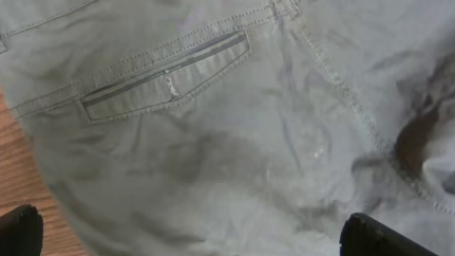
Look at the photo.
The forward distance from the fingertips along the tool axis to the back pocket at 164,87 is 18 cm.
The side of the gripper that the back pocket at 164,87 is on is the left.
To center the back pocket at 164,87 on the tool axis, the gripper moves 2 cm left and 4 cm down.
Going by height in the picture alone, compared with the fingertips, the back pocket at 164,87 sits higher.
